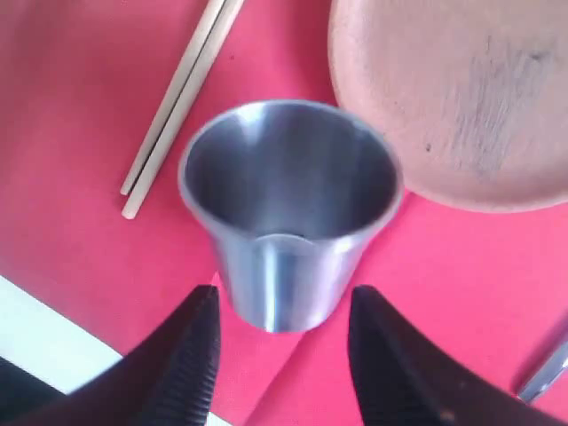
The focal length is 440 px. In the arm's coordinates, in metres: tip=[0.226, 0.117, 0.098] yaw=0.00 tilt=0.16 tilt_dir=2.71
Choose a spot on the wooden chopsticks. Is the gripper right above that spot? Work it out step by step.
Wooden chopsticks: pixel (178, 106)
Spot straight below the gripper: (312, 203)
Error right in the picture ≈ -0.069 m
Error up in the picture ≈ 0.046 m
Picture right, in the arm's axes = (cos(yaw), sin(yaw)) = (cos(0.00), sin(0.00)) = (1.000, 0.000)
Picture up, in the arm's axes = (-sin(yaw), cos(yaw)) = (0.000, 1.000)
Move = error right × picture right + error up × picture up = -0.069 × (1.000, 0.000) + 0.046 × (0.000, 1.000) = (-0.069, 0.046) m
Goal = tip + move = (0.226, 0.117) + (-0.069, 0.046) = (0.157, 0.163) m
Length of the move = √((-0.069)² + 0.046²) = 0.083 m
Lined up (within 0.02 m)? 0.083 ≥ 0.02, so no
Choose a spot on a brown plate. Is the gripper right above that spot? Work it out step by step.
Brown plate: pixel (461, 98)
Spot straight below the gripper: (312, 203)
Error right in the picture ≈ 0.064 m
Error up in the picture ≈ 0.054 m
Picture right, in the arm's axes = (cos(yaw), sin(yaw)) = (cos(0.00), sin(0.00)) = (1.000, 0.000)
Picture up, in the arm's axes = (-sin(yaw), cos(yaw)) = (0.000, 1.000)
Move = error right × picture right + error up × picture up = 0.064 × (1.000, 0.000) + 0.054 × (0.000, 1.000) = (0.064, 0.054) m
Goal = tip + move = (0.226, 0.117) + (0.064, 0.054) = (0.290, 0.171) m
Length of the move = √(0.064² + 0.054²) = 0.084 m
Lined up (within 0.02 m)? 0.084 ≥ 0.02, so no
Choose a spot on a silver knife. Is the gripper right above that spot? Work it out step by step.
Silver knife: pixel (543, 377)
Spot straight below the gripper: (312, 203)
Error right in the picture ≈ 0.123 m
Error up in the picture ≈ -0.084 m
Picture right, in the arm's axes = (cos(yaw), sin(yaw)) = (cos(0.00), sin(0.00)) = (1.000, 0.000)
Picture up, in the arm's axes = (-sin(yaw), cos(yaw)) = (0.000, 1.000)
Move = error right × picture right + error up × picture up = 0.123 × (1.000, 0.000) + (-0.084) × (0.000, 1.000) = (0.123, -0.084) m
Goal = tip + move = (0.226, 0.117) + (0.123, -0.084) = (0.349, 0.033) m
Length of the move = √(0.123² + (-0.084)²) = 0.149 m
Lined up (within 0.02 m)? 0.149 ≥ 0.02, so no
